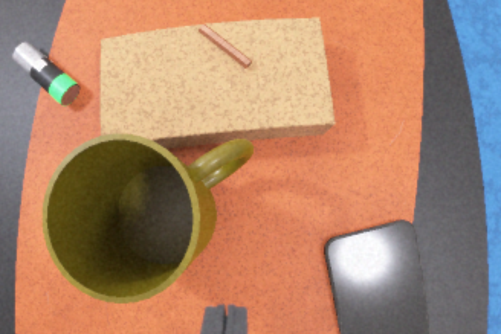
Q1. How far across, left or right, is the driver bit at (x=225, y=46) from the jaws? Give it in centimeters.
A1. Left by 1.7 cm.

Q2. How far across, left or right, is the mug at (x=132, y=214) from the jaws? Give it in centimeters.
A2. Left by 8.8 cm.

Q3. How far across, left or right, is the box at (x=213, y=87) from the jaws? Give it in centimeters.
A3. Left by 2.4 cm.

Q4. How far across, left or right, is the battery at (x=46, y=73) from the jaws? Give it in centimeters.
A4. Left by 16.0 cm.

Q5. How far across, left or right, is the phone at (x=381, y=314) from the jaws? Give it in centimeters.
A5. Right by 10.1 cm.

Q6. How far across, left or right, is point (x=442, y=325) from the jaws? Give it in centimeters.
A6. Right by 16.2 cm.

